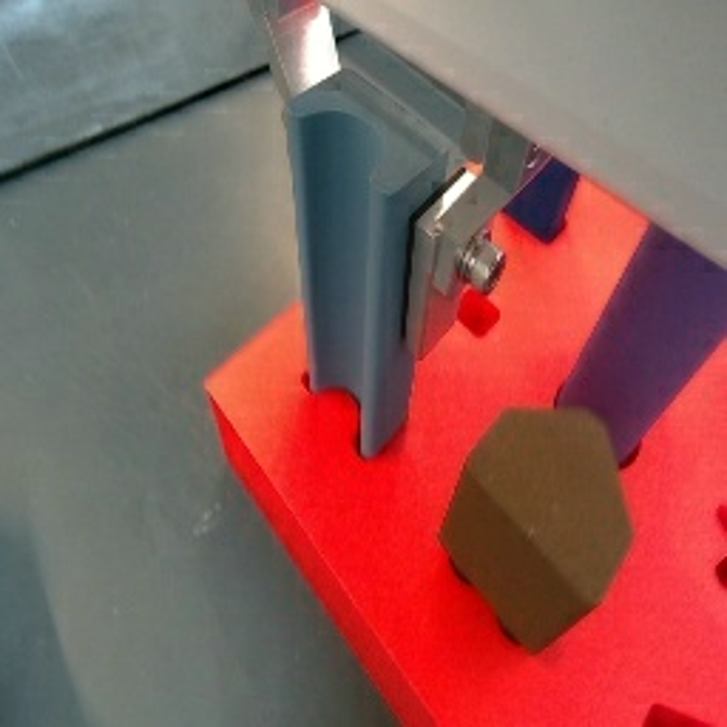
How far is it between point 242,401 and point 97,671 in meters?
0.102

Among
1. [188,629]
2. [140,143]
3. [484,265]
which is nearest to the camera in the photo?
[484,265]

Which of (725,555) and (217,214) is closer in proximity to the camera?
(725,555)

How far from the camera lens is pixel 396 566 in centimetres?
15.5

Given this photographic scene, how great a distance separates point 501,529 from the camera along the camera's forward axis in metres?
0.117

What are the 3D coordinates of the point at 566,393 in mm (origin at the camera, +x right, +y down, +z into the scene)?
(86, 9, 179)

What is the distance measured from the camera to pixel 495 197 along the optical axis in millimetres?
108

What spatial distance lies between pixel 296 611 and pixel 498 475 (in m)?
0.116

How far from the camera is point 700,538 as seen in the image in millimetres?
163

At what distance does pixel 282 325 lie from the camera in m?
0.203

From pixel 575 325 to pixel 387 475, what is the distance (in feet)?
0.363

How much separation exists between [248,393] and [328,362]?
0.038 meters

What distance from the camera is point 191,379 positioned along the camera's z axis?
0.248 m

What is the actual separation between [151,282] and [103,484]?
104 mm

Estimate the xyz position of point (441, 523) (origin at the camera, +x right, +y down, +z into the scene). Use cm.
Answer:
(3.2, 4.4, 16.2)

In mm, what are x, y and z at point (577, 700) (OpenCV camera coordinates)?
(70, 79, 137)

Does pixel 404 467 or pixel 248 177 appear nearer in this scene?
pixel 404 467

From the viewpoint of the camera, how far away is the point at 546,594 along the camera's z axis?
0.113 meters

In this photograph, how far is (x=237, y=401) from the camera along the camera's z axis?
7.22 inches

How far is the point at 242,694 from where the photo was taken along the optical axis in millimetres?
178

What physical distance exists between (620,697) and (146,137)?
39.2cm

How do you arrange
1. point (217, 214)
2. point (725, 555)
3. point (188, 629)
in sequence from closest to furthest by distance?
1. point (725, 555)
2. point (188, 629)
3. point (217, 214)

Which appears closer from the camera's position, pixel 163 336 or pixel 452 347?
pixel 452 347
